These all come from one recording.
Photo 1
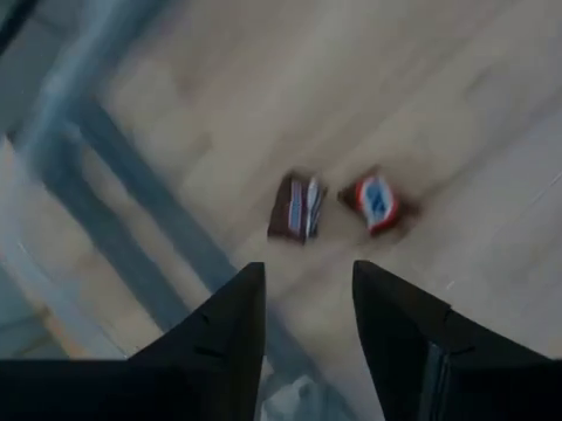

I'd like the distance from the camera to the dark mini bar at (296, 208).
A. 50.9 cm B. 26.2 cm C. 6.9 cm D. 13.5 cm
B
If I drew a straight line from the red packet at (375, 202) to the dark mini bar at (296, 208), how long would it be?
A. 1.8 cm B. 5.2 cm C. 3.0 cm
B
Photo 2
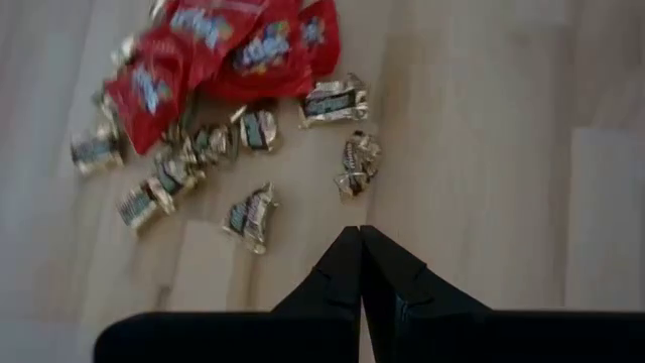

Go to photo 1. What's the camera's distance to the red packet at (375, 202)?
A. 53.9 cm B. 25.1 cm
B
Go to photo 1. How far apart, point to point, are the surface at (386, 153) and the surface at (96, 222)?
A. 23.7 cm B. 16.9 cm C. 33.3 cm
A
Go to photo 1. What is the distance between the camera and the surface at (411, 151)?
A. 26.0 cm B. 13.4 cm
A
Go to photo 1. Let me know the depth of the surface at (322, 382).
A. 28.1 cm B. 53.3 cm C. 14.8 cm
A
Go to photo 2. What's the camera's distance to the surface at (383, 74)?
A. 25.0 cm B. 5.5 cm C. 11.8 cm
A
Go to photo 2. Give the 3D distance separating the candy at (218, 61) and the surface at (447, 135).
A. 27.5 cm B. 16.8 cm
B
